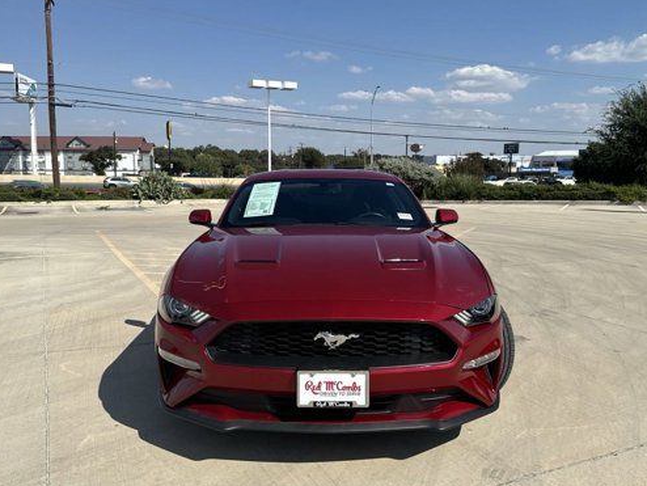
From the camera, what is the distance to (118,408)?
3595mm

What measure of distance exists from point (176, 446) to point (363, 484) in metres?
1.04

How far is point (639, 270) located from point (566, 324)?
3.65m

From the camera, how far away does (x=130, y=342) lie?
16.0ft

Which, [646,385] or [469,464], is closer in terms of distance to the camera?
[469,464]

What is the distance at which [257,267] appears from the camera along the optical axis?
3039 millimetres

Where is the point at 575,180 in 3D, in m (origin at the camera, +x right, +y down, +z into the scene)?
(26.71, -6.66, 61.29)

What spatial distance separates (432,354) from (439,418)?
0.29m

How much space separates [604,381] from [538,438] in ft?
3.71

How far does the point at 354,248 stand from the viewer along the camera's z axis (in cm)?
335

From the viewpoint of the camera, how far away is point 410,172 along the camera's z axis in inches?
1189

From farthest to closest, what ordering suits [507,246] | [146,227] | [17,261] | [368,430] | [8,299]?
[146,227] → [507,246] → [17,261] → [8,299] → [368,430]

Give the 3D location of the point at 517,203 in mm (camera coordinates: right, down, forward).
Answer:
(9613, -1944, 28602)

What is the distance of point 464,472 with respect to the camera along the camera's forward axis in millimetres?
2843

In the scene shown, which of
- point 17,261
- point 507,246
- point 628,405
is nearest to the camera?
point 628,405

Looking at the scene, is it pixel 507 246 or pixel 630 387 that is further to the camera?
pixel 507 246

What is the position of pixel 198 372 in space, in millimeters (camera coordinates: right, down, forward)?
(-588, 609, 2720)

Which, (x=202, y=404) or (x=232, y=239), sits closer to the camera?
(x=202, y=404)

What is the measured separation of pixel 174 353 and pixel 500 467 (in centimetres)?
171

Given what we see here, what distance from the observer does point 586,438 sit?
126 inches

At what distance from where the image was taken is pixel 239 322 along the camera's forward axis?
2.69m

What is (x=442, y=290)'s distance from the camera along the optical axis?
2.89 meters

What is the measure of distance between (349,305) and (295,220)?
5.16 feet
